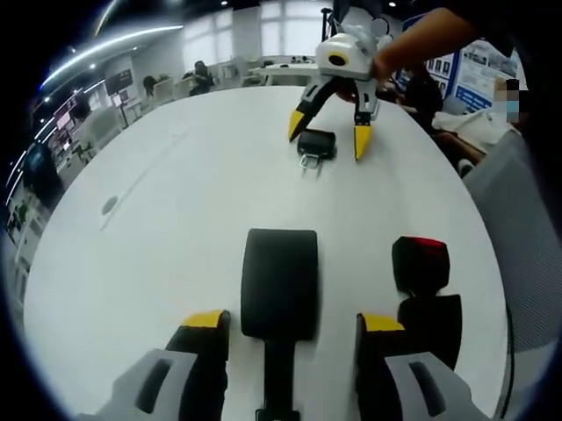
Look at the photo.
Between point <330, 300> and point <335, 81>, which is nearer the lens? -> point <330, 300>
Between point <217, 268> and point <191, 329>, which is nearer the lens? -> point <191, 329>
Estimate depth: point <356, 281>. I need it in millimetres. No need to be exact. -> approximately 142 mm
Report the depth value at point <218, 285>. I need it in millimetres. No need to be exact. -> approximately 139 mm
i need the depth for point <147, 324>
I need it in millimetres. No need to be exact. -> approximately 110 mm
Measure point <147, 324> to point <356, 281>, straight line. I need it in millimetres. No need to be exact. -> approximately 185 mm
